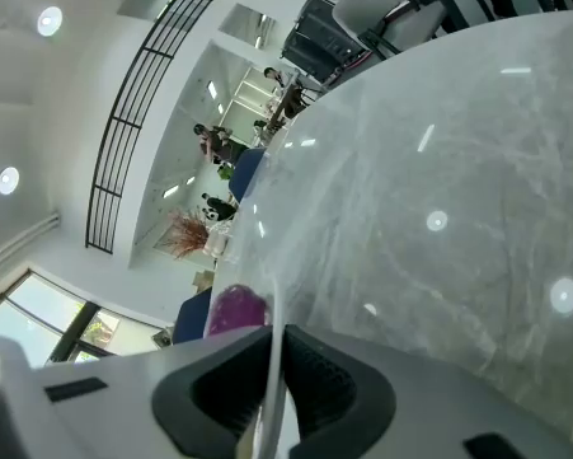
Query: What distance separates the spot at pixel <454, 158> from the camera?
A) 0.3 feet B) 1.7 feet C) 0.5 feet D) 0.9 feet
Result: A)
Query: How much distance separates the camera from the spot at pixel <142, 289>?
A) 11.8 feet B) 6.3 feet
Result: A)
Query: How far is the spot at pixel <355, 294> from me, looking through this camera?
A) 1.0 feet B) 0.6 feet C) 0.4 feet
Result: C)
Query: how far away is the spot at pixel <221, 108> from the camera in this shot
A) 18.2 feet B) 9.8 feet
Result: A)
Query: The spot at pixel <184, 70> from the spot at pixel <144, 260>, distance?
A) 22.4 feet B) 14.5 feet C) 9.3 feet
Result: B)
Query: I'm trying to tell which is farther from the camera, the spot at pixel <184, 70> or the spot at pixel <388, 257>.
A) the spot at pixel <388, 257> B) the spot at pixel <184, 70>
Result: B)
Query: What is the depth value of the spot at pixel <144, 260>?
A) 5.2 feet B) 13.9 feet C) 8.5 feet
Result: B)
